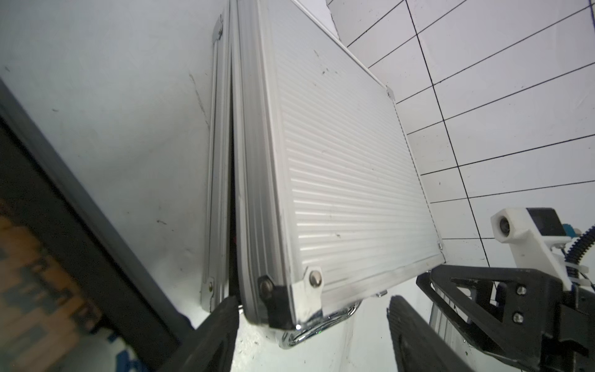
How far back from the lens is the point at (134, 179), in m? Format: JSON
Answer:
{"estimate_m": 0.119}
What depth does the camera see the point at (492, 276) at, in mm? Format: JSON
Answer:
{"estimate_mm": 183}
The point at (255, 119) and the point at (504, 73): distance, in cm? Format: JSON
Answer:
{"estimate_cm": 39.5}
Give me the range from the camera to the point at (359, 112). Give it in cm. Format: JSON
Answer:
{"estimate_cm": 16.7}
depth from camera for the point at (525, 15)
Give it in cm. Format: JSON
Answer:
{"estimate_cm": 27.4}
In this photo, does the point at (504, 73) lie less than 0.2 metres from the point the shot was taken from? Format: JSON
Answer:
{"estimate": false}
